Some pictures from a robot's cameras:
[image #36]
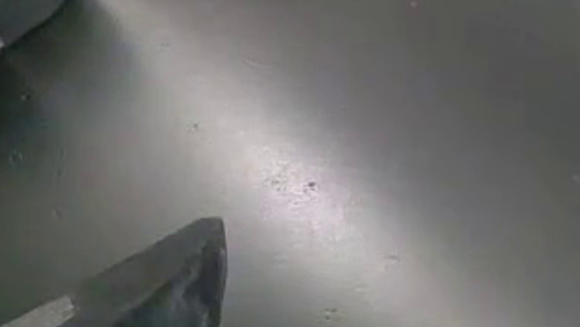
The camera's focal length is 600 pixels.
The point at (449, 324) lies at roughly 230 mm from the camera.
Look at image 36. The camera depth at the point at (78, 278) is 239 mm.
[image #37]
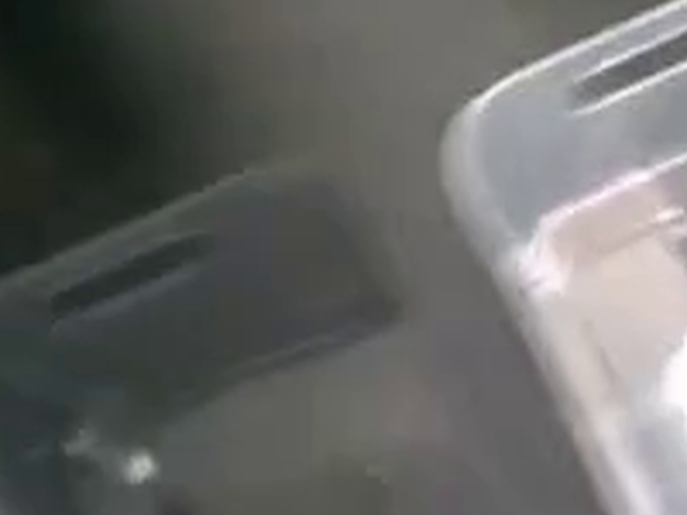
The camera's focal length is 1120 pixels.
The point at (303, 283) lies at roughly 366 mm from the camera.
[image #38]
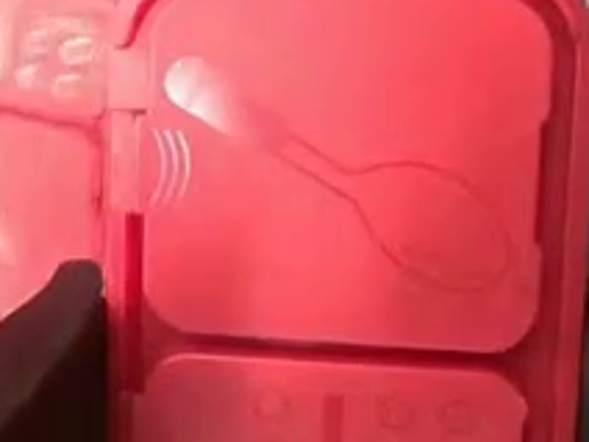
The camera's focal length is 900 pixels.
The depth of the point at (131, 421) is 92 mm.
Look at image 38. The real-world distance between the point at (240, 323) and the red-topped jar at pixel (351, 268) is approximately 12 mm.
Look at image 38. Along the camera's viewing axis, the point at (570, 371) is 91 mm out.
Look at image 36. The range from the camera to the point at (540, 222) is 241 mm.
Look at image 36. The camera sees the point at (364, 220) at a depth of 243 mm.
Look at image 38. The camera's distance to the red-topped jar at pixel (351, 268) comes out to 89 mm.
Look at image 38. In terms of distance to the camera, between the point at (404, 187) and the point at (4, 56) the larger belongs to the point at (4, 56).
